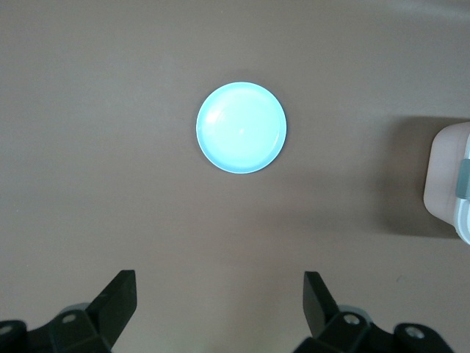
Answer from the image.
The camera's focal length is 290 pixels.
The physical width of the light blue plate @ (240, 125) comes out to 18.8 cm.
